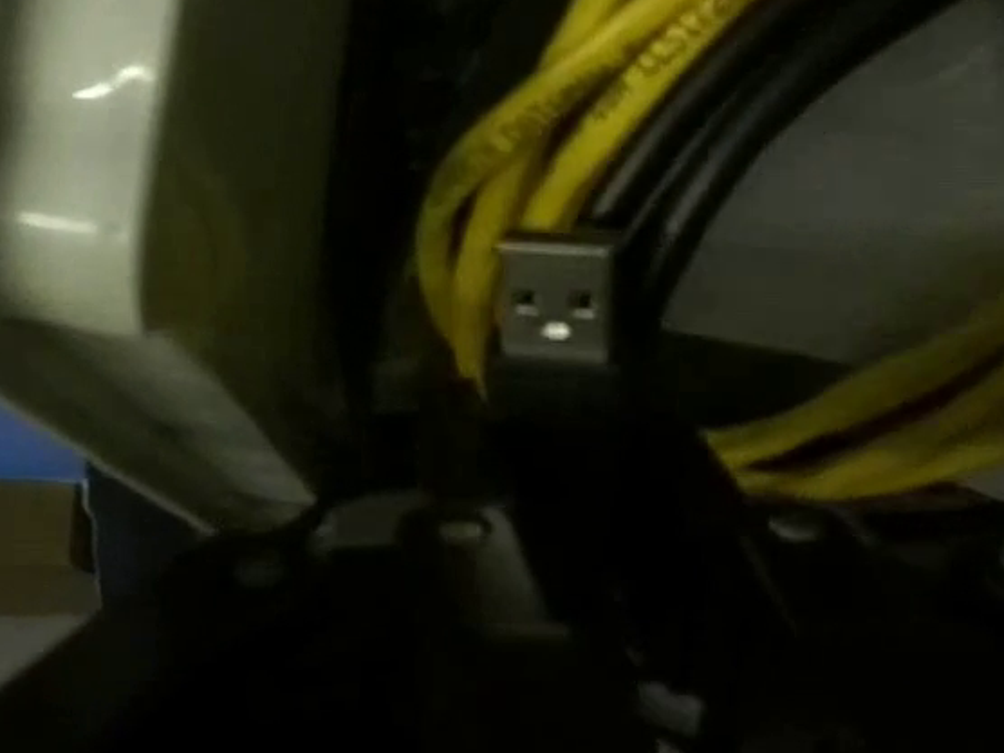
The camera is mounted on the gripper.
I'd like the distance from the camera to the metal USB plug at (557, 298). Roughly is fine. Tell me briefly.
The depth of the metal USB plug at (557, 298) is 15 centimetres.
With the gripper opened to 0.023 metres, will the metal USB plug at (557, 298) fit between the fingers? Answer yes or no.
Yes
